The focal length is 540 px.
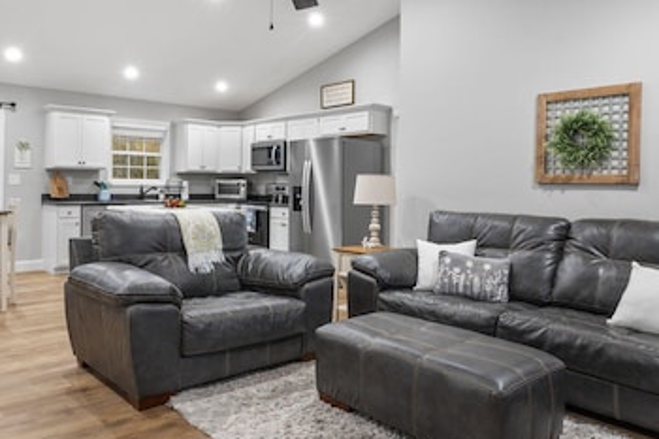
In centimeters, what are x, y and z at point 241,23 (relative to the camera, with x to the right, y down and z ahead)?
(-97, -214, 568)

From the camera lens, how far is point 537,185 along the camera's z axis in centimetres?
408

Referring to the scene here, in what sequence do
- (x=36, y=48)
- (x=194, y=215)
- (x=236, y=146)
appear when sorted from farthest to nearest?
(x=236, y=146), (x=36, y=48), (x=194, y=215)

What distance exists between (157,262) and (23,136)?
413cm

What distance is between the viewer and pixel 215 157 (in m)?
7.67

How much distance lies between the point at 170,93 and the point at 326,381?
5602 millimetres

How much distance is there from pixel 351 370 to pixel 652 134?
8.38 feet

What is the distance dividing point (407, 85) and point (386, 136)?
5.18 ft

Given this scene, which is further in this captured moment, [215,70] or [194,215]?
[215,70]

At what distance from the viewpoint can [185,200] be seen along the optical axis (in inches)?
291

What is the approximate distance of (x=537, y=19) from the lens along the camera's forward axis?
4.01m

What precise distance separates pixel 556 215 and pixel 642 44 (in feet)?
4.09

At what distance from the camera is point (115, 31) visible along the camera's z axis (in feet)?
17.5

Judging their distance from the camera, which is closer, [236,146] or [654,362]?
[654,362]

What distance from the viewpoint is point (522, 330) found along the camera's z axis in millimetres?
2919

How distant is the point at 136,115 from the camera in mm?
7160

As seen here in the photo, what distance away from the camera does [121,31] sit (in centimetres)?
536

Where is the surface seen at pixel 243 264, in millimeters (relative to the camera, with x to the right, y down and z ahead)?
(-584, 293, 3549)

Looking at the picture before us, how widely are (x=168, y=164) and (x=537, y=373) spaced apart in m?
6.43

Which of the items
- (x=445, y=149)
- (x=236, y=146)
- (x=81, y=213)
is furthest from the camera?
(x=236, y=146)

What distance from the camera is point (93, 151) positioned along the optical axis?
6.61 metres

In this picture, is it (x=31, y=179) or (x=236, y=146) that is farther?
(x=236, y=146)

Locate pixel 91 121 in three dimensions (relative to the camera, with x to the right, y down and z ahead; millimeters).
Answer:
(-3067, -1260, 6563)
